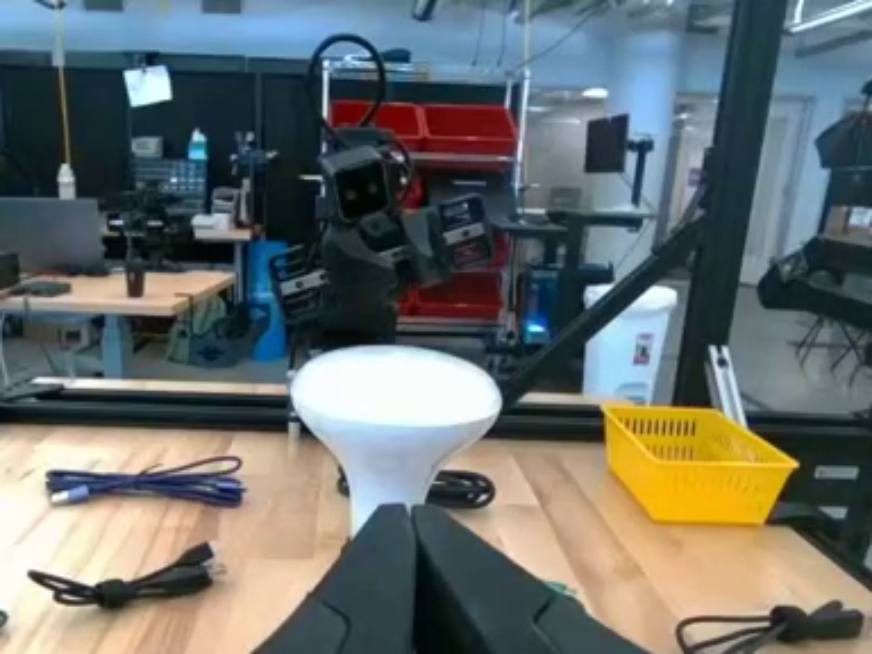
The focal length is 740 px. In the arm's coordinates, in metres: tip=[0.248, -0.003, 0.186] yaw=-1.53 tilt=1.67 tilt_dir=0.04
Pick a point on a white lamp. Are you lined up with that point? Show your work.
White lamp: at (398, 405)
Spot straight below the gripper: below the picture
Offset right in the picture ≈ 0.012 m
Offset up in the picture ≈ 0.198 m
Picture right, in the arm's axes = (cos(yaw), sin(yaw)) = (cos(-1.53), sin(-1.53)) = (0.041, -0.999)
Picture up, in the arm's axes = (-sin(yaw), cos(yaw)) = (0.999, 0.041)
Move = offset right × picture right + offset up × picture up = 0.012 × (0.041, -0.999) + 0.198 × (0.999, 0.041) = (0.198, -0.004) m
Goal = tip + move = (0.248, -0.003) + (0.198, -0.004) = (0.446, -0.007) m
Distance to move = √(0.198² + (-0.004)²) = 0.198 m
Lined up (within 0.02 m)? 0.198 ≥ 0.02, so no
